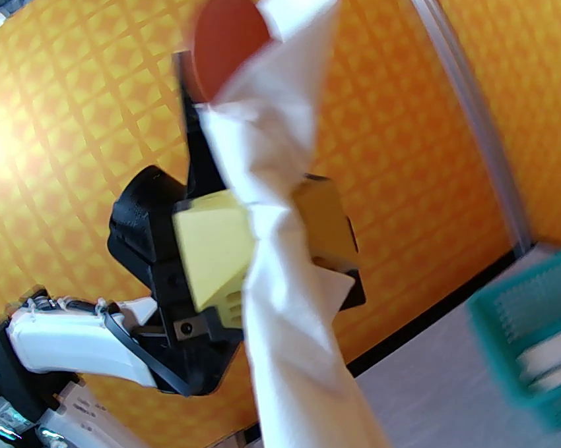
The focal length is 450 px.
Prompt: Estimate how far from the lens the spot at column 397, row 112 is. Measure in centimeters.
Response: 79.6

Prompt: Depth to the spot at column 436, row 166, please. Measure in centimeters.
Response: 82.4

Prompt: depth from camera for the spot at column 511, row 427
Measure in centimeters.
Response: 46.2

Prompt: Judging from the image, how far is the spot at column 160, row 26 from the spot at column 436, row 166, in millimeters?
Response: 584

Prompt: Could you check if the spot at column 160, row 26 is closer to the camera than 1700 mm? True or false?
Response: True

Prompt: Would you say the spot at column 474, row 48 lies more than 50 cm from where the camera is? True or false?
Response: True

